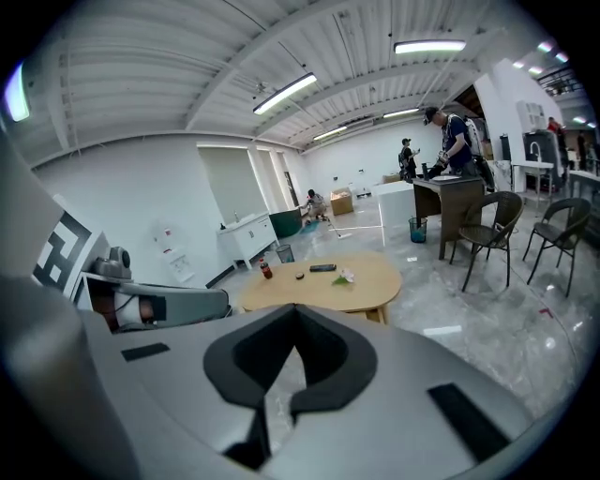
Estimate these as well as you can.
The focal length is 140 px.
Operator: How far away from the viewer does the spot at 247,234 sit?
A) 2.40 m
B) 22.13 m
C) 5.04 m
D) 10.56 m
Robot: A
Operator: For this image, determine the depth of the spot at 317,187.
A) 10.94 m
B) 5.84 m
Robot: B
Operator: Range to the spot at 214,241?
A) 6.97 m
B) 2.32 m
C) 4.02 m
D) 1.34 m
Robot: B
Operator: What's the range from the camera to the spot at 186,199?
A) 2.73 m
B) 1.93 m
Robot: B
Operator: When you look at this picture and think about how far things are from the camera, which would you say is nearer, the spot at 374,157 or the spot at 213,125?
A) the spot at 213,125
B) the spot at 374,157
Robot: A
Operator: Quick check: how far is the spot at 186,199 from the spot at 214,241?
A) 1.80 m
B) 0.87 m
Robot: B
